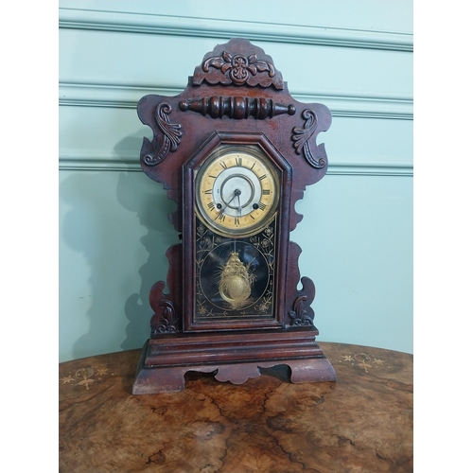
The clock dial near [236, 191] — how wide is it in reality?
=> 0.140 m
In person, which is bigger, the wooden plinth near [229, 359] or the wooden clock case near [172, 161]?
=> The wooden clock case
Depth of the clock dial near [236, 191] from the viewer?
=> 0.927 m
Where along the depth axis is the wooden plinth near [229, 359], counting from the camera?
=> 0.940 m
